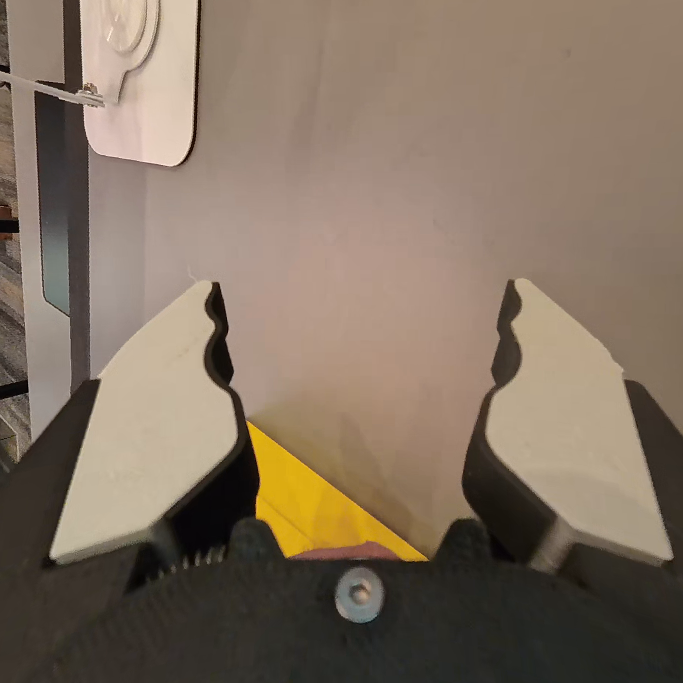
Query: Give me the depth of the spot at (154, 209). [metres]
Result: 0.368 metres
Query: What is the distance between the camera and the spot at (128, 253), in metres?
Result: 0.406 metres
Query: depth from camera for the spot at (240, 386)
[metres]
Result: 0.348 metres
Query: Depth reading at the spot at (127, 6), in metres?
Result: 0.313 metres
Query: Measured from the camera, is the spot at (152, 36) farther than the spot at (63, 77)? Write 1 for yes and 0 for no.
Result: 0
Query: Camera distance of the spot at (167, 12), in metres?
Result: 0.299 metres
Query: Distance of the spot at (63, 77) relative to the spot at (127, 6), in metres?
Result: 0.151 metres
